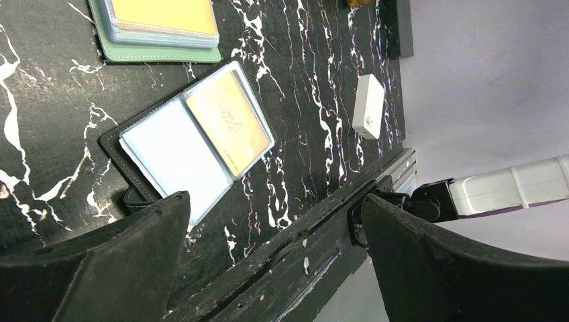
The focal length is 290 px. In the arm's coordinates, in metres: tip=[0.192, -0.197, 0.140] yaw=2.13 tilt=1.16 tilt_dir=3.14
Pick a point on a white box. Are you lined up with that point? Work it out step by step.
White box: at (366, 121)
Going straight down, the gripper lands at: (158, 187)
Offset right in the picture ≈ 0.366 m
Offset up in the picture ≈ 0.095 m
Picture right, in the arm's axes = (cos(yaw), sin(yaw)) = (cos(2.13), sin(2.13)) = (-0.531, 0.848)
Picture up, in the arm's axes = (-sin(yaw), cos(yaw)) = (-0.848, -0.531)
Move = offset right × picture right + offset up × picture up = 0.366 × (-0.531, 0.848) + 0.095 × (-0.848, -0.531) = (-0.275, 0.260) m
Goal = tip + move = (0.192, -0.197) + (-0.275, 0.260) = (-0.083, 0.063) m
Distance to move = √((-0.275)² + 0.260²) = 0.378 m
Lined up (within 0.02 m)? 0.378 ≥ 0.02, so no
